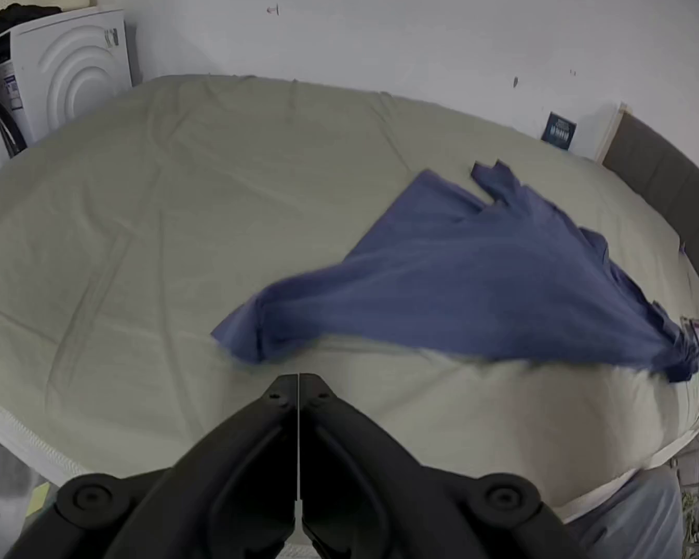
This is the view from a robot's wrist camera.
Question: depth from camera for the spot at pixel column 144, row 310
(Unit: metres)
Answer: Looks like 0.223 metres.

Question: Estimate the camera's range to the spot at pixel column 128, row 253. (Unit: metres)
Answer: About 0.258 metres.

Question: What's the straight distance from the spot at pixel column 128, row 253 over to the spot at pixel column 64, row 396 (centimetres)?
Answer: Approximately 17.0 centimetres.

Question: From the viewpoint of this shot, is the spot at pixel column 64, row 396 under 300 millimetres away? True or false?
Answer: true

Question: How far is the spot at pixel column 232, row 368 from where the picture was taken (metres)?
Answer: Roughly 0.214 metres from the viewpoint.

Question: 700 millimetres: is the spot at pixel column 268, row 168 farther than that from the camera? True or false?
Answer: false

